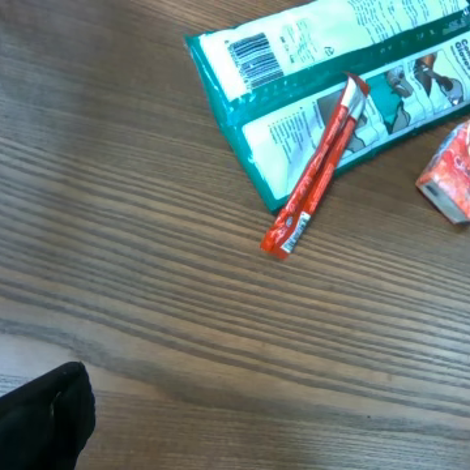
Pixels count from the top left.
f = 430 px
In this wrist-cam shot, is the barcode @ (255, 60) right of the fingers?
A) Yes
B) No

B)

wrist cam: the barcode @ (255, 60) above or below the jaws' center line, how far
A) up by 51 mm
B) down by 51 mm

A)

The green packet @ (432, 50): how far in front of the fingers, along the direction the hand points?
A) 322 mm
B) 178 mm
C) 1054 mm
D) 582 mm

A)

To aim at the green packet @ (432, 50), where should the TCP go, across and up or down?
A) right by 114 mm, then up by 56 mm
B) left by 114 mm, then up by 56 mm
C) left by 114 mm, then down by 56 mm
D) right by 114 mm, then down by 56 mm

A)

